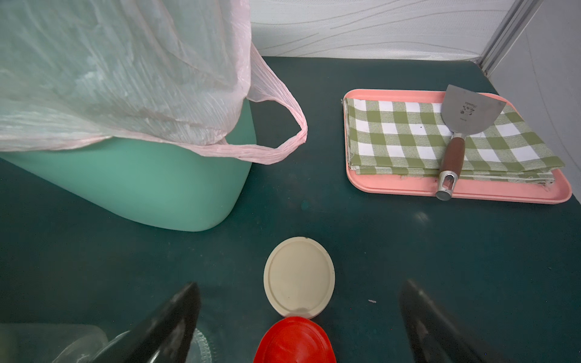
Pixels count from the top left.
Someone directly in front of the camera, looking back at it, wants to face the mint-green bin at (164, 187). Should they turn right or left? right
Sorting detections by x ascending, would the mint-green bin at (164, 187) come after or before an object sitting exactly at the image centre? before
Ranking the objects by how close they appear to the image's bottom edge, closest first, does the red lid at (295, 342) rank above the beige lid at (299, 271)? yes
